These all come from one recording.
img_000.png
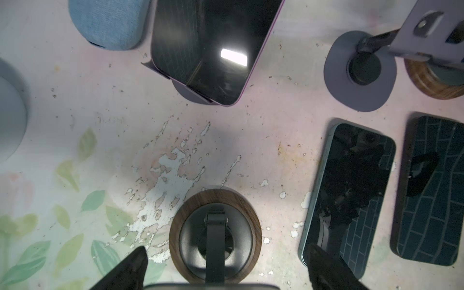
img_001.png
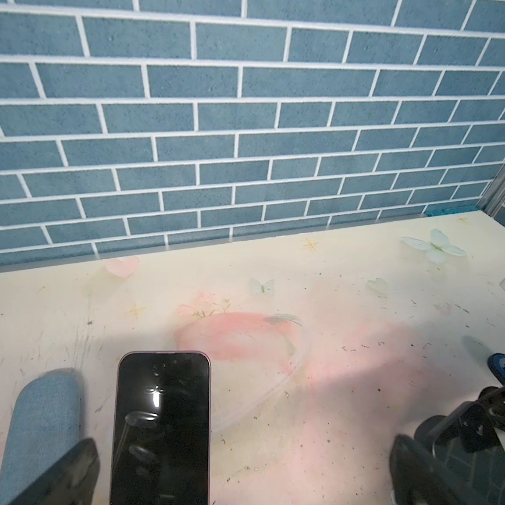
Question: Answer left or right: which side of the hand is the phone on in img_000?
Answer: Right.

